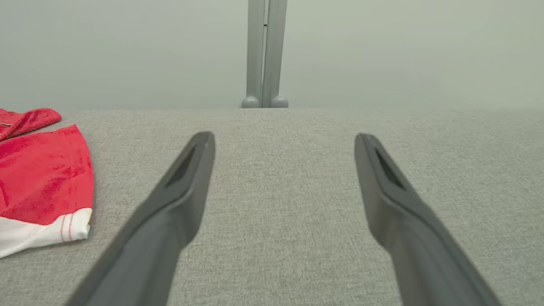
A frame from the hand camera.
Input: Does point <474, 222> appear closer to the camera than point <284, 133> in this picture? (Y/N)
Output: Y
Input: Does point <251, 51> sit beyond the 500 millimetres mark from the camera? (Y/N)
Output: Y
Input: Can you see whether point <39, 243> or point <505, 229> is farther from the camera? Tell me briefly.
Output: Depth comparison of point <39, 243> and point <505, 229>: the farther is point <505, 229>.
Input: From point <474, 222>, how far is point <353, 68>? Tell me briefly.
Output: Between point <474, 222> and point <353, 68>, the distance is 549 millimetres.
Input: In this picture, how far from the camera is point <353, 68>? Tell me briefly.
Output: In this image, the depth of point <353, 68> is roughly 760 millimetres.
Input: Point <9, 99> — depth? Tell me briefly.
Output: The depth of point <9, 99> is 674 millimetres.
